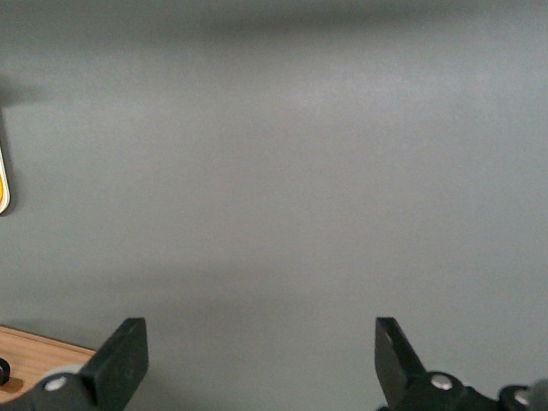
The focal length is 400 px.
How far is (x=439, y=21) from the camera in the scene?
563 millimetres

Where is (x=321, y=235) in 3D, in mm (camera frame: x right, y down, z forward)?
(74, 47, 631)

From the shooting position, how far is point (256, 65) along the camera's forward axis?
58.3 centimetres

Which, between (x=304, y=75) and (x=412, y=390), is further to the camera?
(x=304, y=75)

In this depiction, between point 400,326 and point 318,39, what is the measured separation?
47.3 cm

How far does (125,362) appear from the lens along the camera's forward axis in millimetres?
126

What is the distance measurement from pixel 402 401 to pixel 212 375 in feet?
2.113

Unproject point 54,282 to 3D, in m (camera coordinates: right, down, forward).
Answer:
(-0.351, 0.124, 0.659)

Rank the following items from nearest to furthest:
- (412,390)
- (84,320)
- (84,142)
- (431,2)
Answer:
(412,390) → (431,2) → (84,142) → (84,320)

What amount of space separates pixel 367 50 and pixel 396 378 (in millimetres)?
545

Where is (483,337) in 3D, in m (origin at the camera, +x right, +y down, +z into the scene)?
(0.341, 0.215, 0.658)

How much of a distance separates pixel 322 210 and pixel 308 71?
211mm

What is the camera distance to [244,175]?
61.6 centimetres

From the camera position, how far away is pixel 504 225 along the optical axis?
0.618m

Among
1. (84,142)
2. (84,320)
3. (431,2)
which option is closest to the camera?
(431,2)

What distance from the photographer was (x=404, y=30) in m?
0.567

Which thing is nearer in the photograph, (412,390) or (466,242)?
(412,390)

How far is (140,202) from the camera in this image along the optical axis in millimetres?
629

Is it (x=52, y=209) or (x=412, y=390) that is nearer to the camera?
(x=412, y=390)

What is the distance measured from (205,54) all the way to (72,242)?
360 millimetres

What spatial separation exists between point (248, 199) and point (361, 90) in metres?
0.237

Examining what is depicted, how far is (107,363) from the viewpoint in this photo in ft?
0.379

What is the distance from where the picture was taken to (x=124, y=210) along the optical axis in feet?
2.073
